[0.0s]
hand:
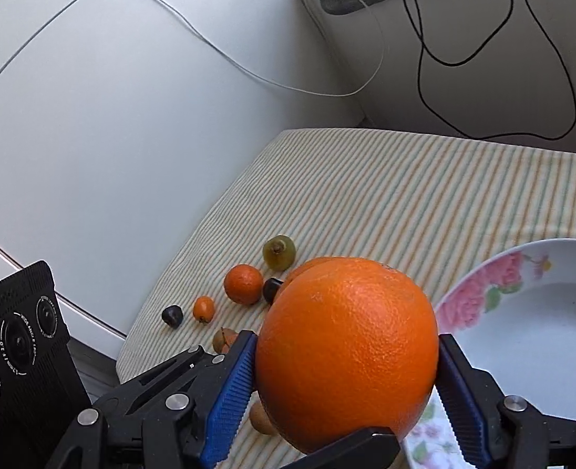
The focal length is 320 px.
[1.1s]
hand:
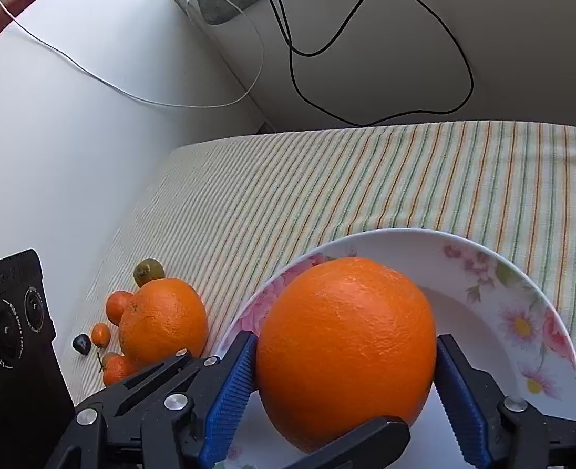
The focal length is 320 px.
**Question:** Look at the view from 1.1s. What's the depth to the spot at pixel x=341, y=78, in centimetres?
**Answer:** 46.5

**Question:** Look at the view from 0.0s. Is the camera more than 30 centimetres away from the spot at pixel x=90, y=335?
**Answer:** yep

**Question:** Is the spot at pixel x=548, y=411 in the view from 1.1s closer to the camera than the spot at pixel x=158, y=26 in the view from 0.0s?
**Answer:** yep

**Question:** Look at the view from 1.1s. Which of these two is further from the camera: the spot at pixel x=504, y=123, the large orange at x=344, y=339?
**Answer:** spot at pixel x=504, y=123

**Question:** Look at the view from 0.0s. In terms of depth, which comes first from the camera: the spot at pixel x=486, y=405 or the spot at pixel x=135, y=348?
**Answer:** spot at pixel x=486, y=405

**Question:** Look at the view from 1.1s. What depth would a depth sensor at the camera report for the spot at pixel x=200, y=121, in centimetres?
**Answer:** 56.5

